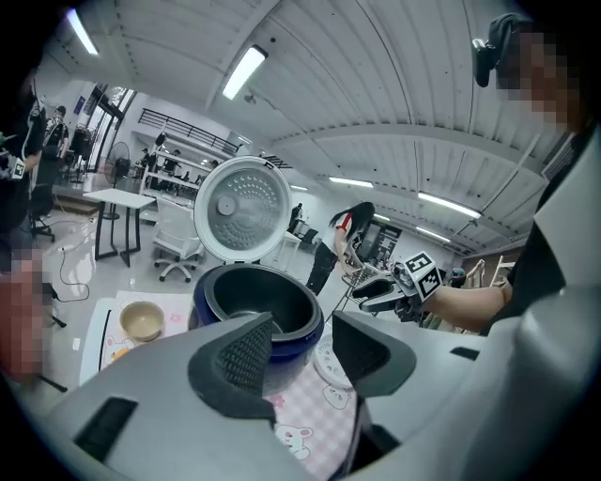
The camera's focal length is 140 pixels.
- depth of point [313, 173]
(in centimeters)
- Estimated at 437.3 cm.
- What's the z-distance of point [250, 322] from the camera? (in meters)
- 0.075 m from the camera.
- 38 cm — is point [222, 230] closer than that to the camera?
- yes
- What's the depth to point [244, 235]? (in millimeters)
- Close to 355 mm.
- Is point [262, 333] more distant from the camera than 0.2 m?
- no
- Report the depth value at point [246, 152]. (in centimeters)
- Point [246, 152] sits about 330.4 cm away.
